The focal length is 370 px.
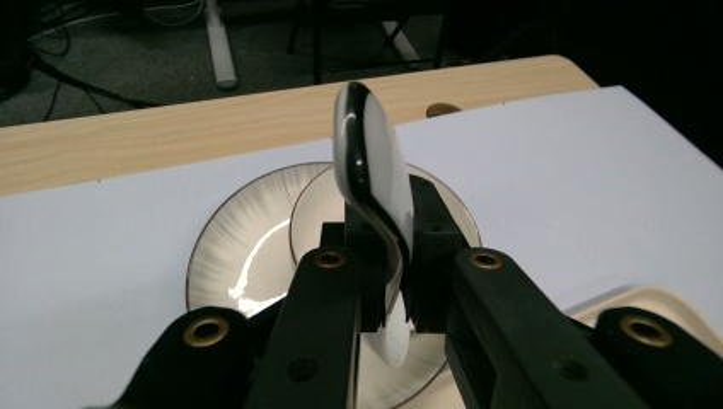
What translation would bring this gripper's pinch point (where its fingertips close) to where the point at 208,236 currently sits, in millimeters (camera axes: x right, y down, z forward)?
(-113, 19, 137)

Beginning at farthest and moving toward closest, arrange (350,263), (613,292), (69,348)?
1. (613,292)
2. (69,348)
3. (350,263)

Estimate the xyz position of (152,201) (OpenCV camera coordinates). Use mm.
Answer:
(-166, -2, 293)

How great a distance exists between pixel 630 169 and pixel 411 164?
239 millimetres

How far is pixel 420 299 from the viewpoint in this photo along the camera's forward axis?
8.5 cm

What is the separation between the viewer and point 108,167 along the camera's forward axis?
1.082ft

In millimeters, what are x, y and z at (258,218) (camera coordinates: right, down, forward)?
(-78, 11, 279)

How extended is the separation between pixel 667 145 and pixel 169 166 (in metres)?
0.532

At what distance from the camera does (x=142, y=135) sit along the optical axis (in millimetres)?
356

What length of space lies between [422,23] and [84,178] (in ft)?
5.732

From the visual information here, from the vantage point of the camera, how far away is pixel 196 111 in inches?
15.11

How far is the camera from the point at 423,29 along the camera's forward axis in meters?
1.726

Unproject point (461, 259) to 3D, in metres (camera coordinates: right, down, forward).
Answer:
(0.021, 0.011, 0.077)

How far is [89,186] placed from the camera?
293mm

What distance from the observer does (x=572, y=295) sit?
0.953 feet

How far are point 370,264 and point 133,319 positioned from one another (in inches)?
8.83

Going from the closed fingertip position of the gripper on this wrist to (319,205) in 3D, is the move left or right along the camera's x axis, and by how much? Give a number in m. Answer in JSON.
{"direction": "left", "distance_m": 0.036}

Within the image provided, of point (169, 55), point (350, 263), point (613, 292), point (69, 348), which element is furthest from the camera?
point (169, 55)

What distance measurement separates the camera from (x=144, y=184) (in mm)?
301

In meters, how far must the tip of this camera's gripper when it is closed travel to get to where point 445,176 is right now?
0.241

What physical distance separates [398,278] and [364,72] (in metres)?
1.515

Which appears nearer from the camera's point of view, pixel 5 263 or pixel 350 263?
pixel 350 263

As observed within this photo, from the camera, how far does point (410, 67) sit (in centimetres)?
154.5

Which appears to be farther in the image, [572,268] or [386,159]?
[572,268]

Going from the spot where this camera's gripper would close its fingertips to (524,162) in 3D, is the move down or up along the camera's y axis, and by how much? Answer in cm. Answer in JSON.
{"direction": "up", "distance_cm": 4.4}

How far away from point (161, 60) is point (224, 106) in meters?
1.305

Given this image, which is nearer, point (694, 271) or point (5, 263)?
point (5, 263)
